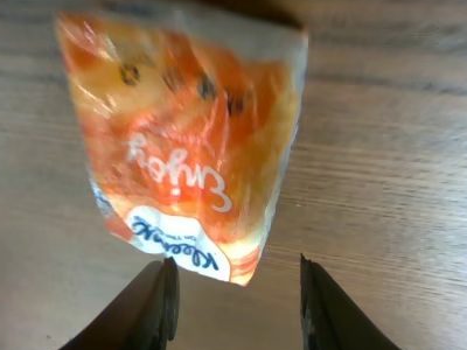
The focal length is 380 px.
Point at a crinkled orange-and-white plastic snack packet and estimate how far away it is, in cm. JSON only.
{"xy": [185, 70], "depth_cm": 7.8}
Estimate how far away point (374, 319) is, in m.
0.151
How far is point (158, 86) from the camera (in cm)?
8.1
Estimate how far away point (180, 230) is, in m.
0.100
